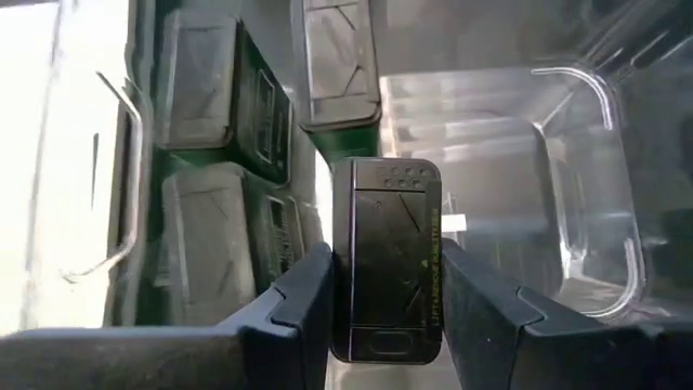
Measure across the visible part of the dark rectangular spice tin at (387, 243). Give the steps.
Actual size ~ 5.5 cm
Edge pixels: (386, 361), (389, 158)
Size in the image = sqrt((389 - 386)**2 + (361 - 158)**2) = 203 px
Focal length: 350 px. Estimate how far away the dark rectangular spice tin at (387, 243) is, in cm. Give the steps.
Distance from the camera = focal length * actual size / size in the image = 350 * 5.5 / 203 = 9.5 cm
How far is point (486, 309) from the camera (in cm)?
7.0
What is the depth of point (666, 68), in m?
0.203
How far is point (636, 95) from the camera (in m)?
0.202
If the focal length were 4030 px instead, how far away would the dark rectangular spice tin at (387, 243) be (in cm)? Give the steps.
Distance from the camera = focal length * actual size / size in the image = 4030 * 5.5 / 203 = 109.2 cm
